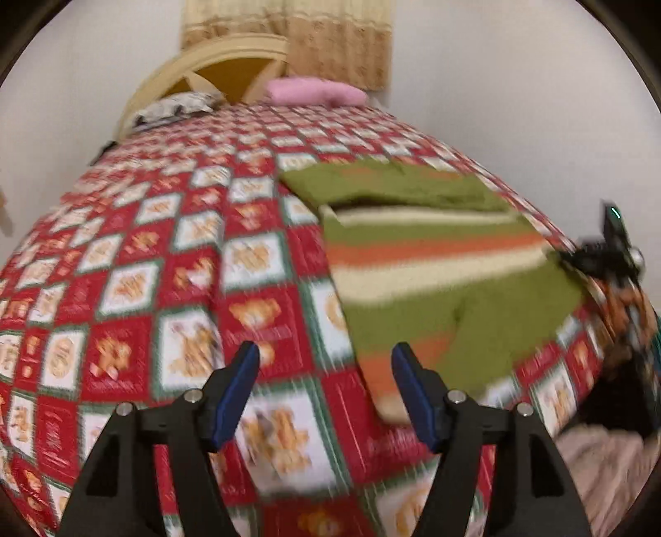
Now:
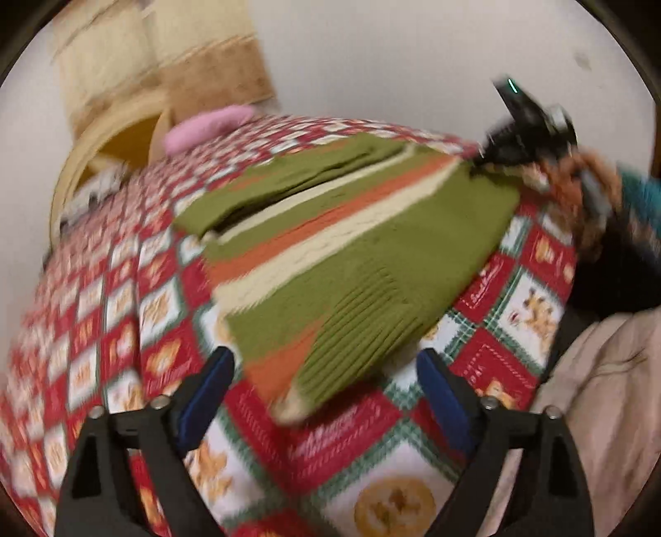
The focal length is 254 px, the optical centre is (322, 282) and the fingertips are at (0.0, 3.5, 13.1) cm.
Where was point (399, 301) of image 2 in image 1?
[485, 351]
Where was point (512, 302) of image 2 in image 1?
[550, 385]
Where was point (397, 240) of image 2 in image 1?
[494, 299]
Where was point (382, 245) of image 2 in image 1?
[483, 298]
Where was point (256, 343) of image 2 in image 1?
[371, 340]
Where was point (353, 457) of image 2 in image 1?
[415, 463]
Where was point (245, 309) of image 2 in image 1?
[362, 302]
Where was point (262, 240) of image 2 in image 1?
[384, 243]
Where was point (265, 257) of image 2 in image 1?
[386, 261]
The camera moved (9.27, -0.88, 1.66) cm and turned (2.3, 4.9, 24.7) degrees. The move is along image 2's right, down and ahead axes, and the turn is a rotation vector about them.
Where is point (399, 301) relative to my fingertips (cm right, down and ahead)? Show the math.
Same point in image 1: (485, 351)
Lens distortion: too large to triangulate
Depth by eye ≈ 19.4 cm
Right of the camera = (x − centre x) × depth / focal length = (399 − 322) × 19.4 / 254 = 5.9 cm
Down from the camera = (y − centre y) × depth / focal length = (301 − 282) × 19.4 / 254 = 1.5 cm
From the fingertips = (right, down, depth) − fingertips = (5.9, 1.5, 19.4) − (0.0, 3.5, 13.1) = (5.9, -2.0, 6.3) cm
Between the fingers? no
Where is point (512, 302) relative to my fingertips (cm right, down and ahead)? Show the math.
Same point in image 1: (550, 385)
Lens distortion: too large to triangulate
Depth by eye ≈ 17.9 cm
Right of the camera ≈ 16.8 cm
Down from the camera ≈ 1.8 cm
From the fingertips = (right, down, depth) − fingertips = (16.8, 1.8, 17.9) − (0.0, 3.5, 13.1) = (16.8, -1.7, 4.8) cm
Between the fingers? no
